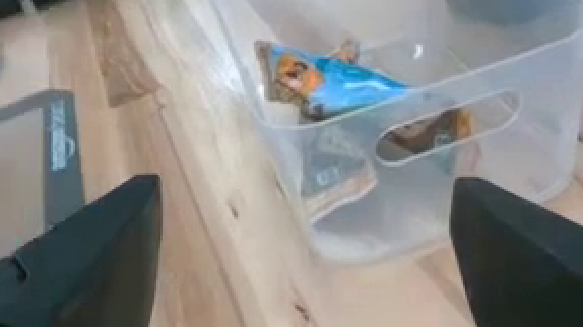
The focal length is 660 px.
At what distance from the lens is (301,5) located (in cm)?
51.0

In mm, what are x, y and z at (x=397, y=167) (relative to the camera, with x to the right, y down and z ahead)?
(40, 1, 261)

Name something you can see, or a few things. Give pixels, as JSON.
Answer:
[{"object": "clear smooth plastic bin", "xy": [447, 66]}]

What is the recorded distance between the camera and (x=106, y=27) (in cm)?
58.5

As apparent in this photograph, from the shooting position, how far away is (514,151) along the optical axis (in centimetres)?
27.0

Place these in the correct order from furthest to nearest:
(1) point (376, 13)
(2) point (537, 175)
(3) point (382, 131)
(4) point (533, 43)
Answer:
(1) point (376, 13) > (4) point (533, 43) > (2) point (537, 175) > (3) point (382, 131)

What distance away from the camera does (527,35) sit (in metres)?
0.320

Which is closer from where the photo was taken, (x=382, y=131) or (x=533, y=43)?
(x=382, y=131)

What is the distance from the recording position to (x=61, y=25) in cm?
61.5

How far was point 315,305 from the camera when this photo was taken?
0.935ft

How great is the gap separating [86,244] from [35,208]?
33.4cm

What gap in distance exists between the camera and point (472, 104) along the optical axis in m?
0.257

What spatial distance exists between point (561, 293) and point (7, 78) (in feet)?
1.808

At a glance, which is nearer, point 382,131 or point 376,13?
point 382,131

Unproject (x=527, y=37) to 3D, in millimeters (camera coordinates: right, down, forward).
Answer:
(113, -61, 321)

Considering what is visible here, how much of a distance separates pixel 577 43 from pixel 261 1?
12.78 inches

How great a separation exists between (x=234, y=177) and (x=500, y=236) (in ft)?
0.910

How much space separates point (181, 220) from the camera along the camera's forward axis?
0.346 meters
